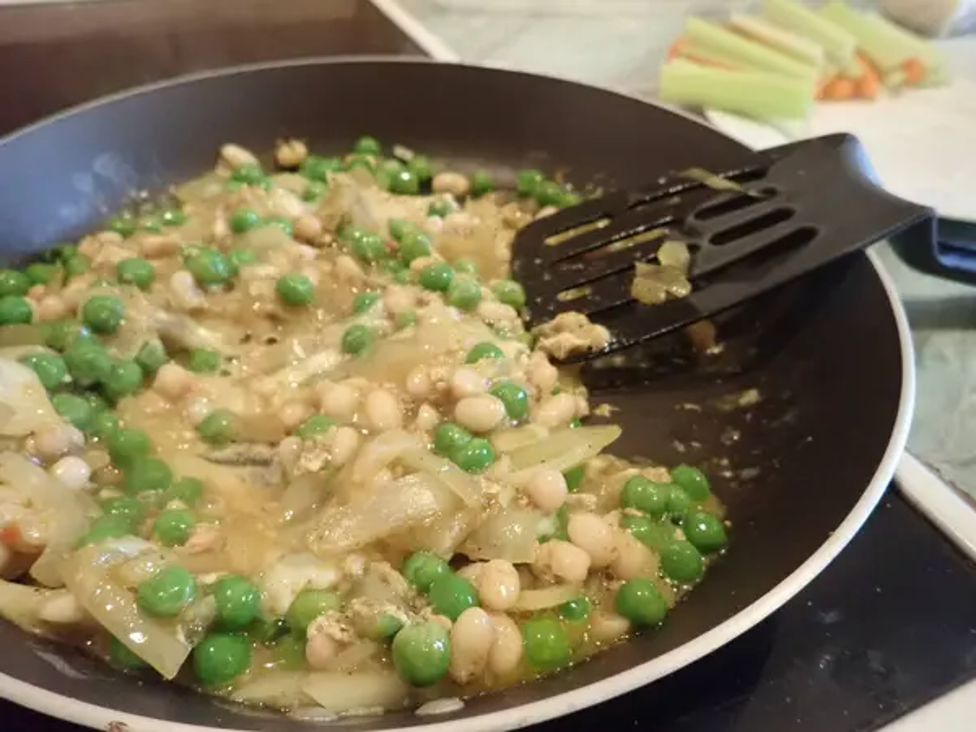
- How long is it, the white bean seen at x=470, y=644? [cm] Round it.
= 1
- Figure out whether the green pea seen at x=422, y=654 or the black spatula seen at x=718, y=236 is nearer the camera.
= green pea
